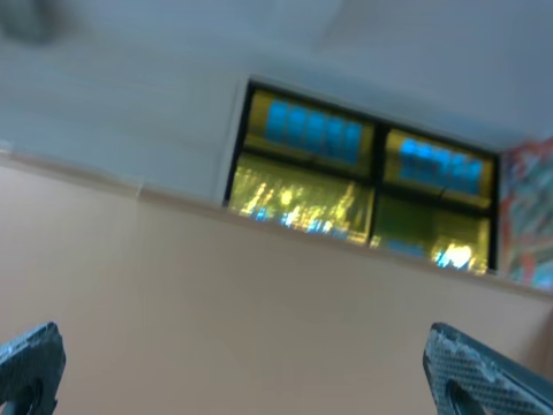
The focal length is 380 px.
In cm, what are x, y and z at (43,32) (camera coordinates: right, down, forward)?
(-158.1, -118.4, 239.7)

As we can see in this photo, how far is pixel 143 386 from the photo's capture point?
740 millimetres

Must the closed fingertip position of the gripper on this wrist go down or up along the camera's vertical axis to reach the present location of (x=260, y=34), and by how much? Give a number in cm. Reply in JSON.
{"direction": "up", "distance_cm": 120.9}

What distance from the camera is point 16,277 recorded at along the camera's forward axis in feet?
2.29

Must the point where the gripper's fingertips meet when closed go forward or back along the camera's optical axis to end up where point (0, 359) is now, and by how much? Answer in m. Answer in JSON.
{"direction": "back", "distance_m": 0.027}

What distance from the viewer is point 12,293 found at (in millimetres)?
692

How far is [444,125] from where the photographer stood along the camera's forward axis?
308.2 centimetres

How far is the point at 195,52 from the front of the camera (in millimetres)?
2742

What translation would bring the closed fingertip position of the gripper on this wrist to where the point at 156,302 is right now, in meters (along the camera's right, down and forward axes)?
(-0.244, 0.165, 0.668)

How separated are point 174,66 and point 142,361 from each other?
238.7 centimetres

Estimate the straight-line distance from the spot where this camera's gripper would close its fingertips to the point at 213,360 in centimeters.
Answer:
75.9

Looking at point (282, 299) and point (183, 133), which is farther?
point (183, 133)

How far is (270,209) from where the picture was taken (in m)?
2.83

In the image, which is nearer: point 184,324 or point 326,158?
point 184,324

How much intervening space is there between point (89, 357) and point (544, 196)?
3122mm

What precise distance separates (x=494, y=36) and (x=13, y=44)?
10.243 feet

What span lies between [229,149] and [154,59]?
842mm

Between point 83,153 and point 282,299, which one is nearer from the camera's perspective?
point 282,299

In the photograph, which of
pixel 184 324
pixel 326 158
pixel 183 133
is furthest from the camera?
pixel 326 158

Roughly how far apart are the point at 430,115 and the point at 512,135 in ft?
2.18

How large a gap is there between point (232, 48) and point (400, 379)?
242.9 cm

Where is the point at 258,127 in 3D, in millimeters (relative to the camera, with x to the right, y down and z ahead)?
(-142, -611, 2858)

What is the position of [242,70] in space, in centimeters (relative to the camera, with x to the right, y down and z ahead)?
(-26.2, -103.4, 282.2)

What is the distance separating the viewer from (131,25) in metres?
2.58

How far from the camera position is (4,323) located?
0.68 meters

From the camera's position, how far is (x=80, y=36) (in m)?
2.51

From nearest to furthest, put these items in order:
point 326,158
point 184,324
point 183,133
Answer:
1. point 184,324
2. point 183,133
3. point 326,158
